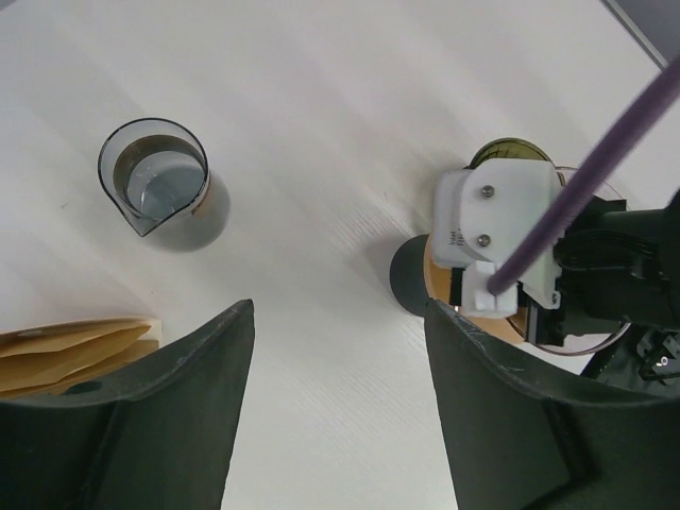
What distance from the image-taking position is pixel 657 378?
1.630 feet

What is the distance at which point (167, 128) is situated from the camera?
297mm

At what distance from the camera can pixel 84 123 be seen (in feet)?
1.31

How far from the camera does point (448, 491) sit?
0.44 m

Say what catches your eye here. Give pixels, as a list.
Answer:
- glass beaker (160, 181)

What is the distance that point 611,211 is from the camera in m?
0.20

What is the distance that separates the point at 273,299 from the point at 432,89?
30.0 centimetres

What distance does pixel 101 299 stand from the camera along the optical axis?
15.23 inches

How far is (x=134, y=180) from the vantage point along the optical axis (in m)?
0.34

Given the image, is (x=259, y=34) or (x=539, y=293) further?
(x=259, y=34)

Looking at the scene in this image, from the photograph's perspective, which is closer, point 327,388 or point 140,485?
point 140,485

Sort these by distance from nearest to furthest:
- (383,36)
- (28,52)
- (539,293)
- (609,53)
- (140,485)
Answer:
1. (140,485)
2. (539,293)
3. (28,52)
4. (383,36)
5. (609,53)

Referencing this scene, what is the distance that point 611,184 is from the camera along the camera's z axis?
524 millimetres

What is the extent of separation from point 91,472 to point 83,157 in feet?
1.37

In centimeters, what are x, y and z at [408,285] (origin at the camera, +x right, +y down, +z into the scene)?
(6.6, 2.8, 42.6)

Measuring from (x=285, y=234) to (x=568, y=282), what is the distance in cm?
28.6

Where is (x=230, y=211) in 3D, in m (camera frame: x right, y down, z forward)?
(-0.115, -0.047, 0.419)

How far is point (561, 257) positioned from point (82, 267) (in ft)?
1.30
